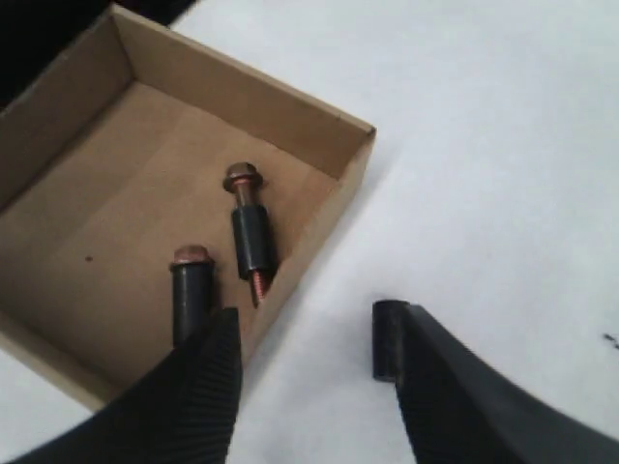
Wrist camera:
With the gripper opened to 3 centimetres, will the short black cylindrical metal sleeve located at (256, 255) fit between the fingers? Yes
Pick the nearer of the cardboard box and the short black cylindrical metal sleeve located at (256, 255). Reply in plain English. Comparing the cardboard box with the short black cylindrical metal sleeve located at (256, 255), the nearer to the camera is the short black cylindrical metal sleeve.
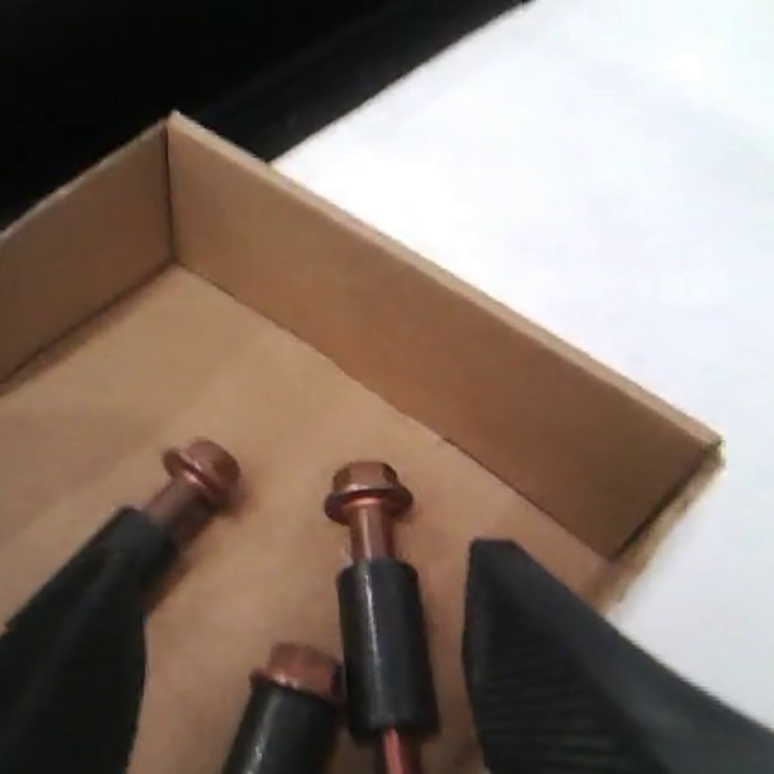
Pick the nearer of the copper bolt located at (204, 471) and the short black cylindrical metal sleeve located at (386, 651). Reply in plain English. Comparing the copper bolt located at (204, 471) with the short black cylindrical metal sleeve located at (386, 651), the nearer to the camera is the short black cylindrical metal sleeve.
